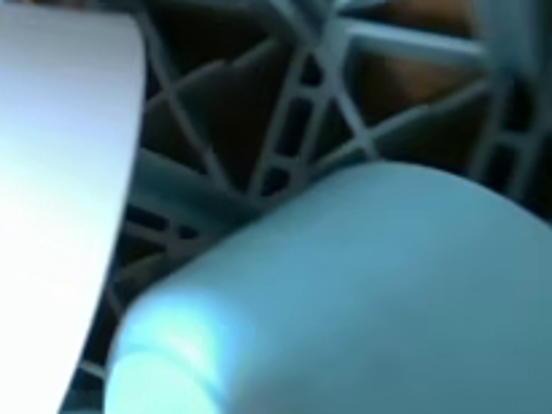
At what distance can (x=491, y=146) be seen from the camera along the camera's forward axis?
0.708 ft

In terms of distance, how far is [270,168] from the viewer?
0.229 metres

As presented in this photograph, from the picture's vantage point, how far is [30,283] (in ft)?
0.452

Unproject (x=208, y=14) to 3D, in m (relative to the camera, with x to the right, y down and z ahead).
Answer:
(-0.019, -0.052, 0.243)

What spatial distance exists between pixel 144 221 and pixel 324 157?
0.050 meters

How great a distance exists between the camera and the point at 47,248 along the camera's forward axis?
5.45 inches

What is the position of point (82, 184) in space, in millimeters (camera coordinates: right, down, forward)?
(-32, -4, 142)

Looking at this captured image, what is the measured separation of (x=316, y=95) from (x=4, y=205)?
10.7 centimetres

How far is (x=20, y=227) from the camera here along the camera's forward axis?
0.454 feet

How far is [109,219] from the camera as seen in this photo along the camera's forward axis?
14.2cm

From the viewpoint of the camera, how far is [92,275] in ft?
0.457

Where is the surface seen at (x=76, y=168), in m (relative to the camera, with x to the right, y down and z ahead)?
(-0.033, -0.007, 0.143)

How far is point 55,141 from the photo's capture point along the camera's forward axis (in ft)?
0.475

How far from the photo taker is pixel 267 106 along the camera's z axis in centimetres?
23.4
